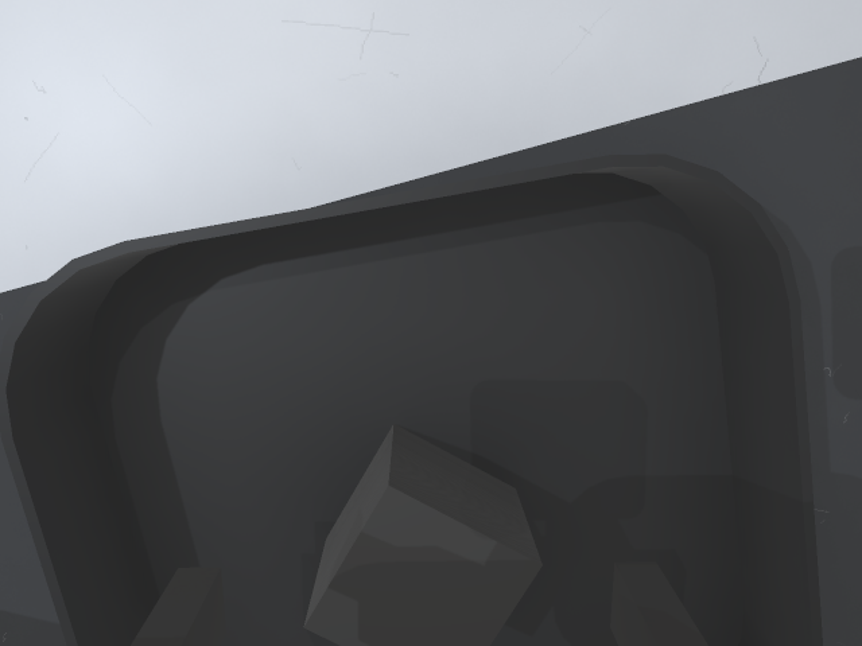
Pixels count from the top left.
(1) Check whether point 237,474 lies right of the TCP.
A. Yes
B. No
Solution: B.
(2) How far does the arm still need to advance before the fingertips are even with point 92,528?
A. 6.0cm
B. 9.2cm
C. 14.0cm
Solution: A.
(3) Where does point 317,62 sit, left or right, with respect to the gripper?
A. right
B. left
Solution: B.
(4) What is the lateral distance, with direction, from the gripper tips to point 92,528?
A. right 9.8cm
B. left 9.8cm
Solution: B.
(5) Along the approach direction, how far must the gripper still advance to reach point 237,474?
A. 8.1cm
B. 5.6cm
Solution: A.
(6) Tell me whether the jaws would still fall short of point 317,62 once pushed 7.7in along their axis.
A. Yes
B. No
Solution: B.
